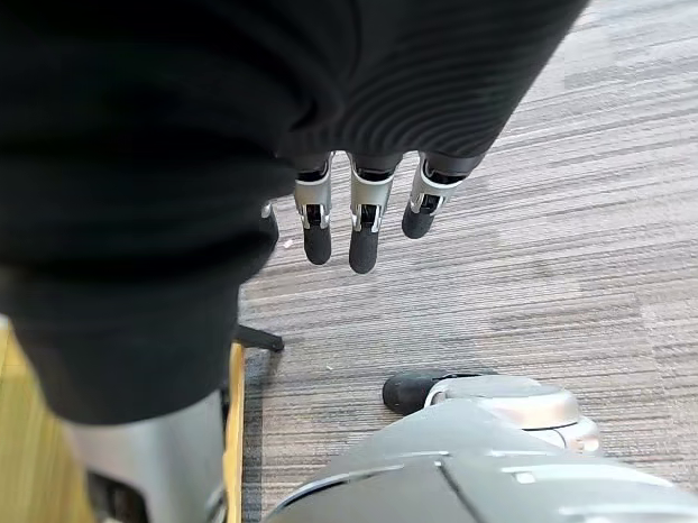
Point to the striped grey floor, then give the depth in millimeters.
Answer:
[573,212], 531 millimeters

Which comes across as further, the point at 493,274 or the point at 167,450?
the point at 493,274

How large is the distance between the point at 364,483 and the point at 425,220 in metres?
0.115

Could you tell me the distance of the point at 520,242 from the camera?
0.538 meters

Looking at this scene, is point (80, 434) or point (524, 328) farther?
point (524, 328)

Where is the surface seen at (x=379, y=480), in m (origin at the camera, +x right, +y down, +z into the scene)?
(0.010, 0.070, 0.105)

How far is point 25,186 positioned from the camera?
0.037m

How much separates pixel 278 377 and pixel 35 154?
58.4 centimetres

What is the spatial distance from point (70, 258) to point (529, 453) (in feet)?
0.468

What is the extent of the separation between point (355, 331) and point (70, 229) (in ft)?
1.764

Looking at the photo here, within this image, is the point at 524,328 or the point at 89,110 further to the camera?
the point at 524,328

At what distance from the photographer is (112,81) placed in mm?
34

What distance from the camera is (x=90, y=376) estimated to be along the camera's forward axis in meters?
0.049

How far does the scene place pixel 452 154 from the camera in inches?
3.53

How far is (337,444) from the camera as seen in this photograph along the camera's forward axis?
0.518 metres

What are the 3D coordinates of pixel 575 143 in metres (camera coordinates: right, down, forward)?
(0.366, -0.192, 0.562)

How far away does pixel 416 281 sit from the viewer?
22.14 inches

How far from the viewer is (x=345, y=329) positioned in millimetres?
568
